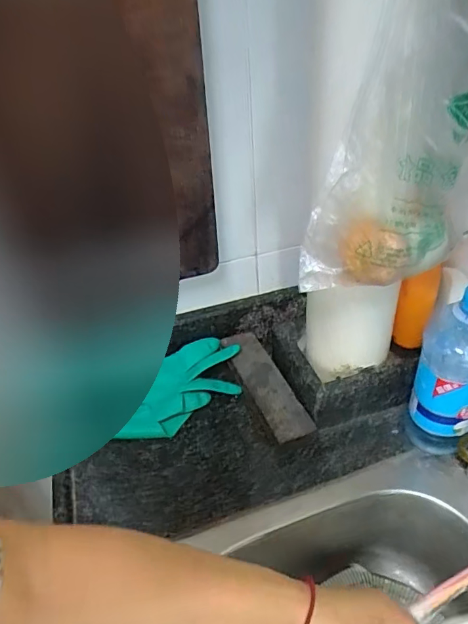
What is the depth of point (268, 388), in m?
0.607
